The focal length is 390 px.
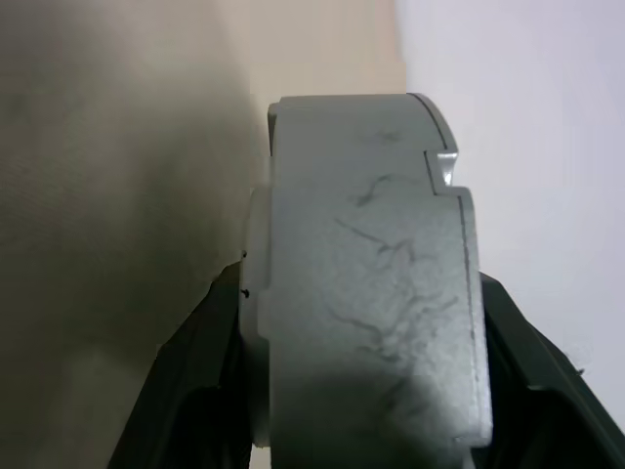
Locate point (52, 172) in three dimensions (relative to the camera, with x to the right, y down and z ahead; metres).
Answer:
(-0.053, -0.013, 0.077)

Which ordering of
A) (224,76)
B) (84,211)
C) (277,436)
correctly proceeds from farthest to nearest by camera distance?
(224,76), (84,211), (277,436)

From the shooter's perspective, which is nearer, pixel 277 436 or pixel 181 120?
pixel 277 436

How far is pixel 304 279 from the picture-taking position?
0.193 ft

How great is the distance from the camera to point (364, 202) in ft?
0.205

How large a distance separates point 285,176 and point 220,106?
0.080 m

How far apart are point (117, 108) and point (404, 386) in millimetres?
88

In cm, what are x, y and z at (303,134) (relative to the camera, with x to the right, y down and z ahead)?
(-0.2, -1.9, 7.1)

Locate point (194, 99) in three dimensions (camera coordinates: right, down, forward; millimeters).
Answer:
(-36, -42, 119)

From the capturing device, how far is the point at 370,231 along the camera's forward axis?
6.1 centimetres

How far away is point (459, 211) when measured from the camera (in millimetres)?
62

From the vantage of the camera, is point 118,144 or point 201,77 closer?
point 118,144

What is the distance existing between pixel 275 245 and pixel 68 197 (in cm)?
5.0

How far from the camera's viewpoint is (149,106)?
0.102 metres

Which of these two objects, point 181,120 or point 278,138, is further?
point 181,120

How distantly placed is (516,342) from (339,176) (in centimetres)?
4.1

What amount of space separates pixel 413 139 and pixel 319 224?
2.5 cm

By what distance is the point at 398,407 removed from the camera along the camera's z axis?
0.182 feet

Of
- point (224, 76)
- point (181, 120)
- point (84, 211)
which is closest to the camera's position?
point (84, 211)

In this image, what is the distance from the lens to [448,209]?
0.203ft

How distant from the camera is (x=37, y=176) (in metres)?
0.075

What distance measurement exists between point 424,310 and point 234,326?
0.032 meters

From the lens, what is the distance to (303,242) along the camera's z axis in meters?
0.060
